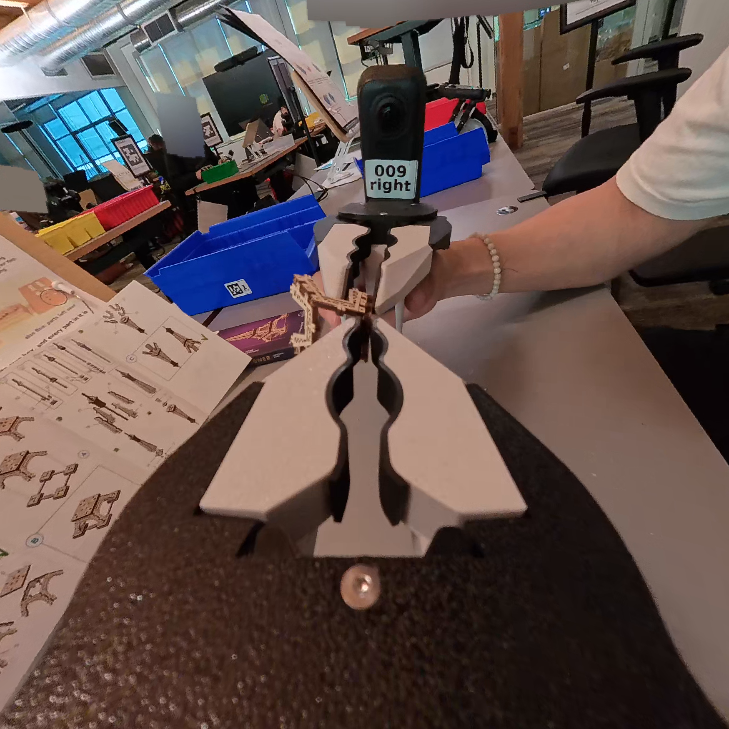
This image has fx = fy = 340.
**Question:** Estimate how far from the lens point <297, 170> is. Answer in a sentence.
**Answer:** The camera is separated from point <297, 170> by 3.839 meters.

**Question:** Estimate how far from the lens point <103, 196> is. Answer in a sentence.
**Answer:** The camera is separated from point <103, 196> by 4.562 meters.

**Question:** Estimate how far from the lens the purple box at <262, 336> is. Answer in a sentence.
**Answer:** The camera is separated from the purple box at <262, 336> by 0.461 meters.

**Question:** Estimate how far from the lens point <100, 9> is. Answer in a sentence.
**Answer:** The camera is separated from point <100, 9> by 4.579 meters.

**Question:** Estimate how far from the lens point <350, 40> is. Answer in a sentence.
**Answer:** The camera is separated from point <350, 40> by 2.161 meters.

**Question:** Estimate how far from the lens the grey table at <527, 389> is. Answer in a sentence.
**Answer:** The camera is separated from the grey table at <527, 389> by 0.290 meters.

